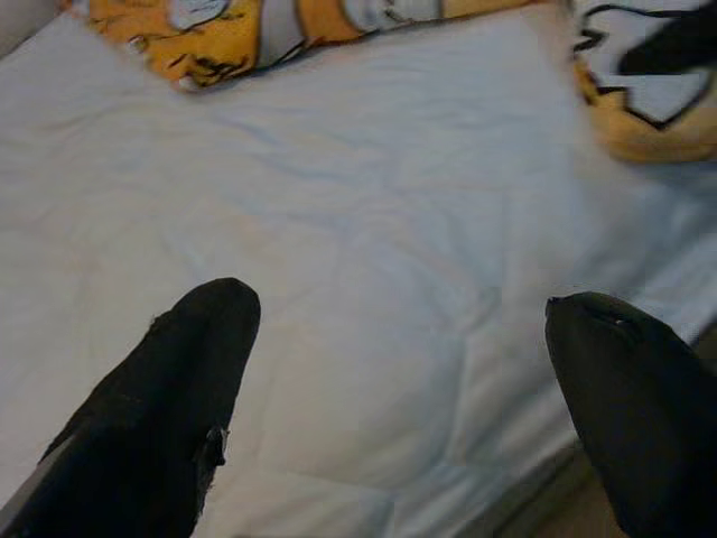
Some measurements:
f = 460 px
the surface at (54,205) z-depth ... 52.0 centimetres
the surface at (672,157)/the surface at (226,29) farther from lens ... the surface at (226,29)
distance from the surface at (141,146) to the surface at (168,43) ... 21.6 centimetres
the surface at (226,29) to the surface at (203,166) dist ... 16.3 centimetres
the surface at (141,146) depth ... 52.7 centimetres
measured depth of the surface at (203,166) ... 46.3 centimetres
closer one (the surface at (234,86), the surface at (168,43)) ... the surface at (234,86)
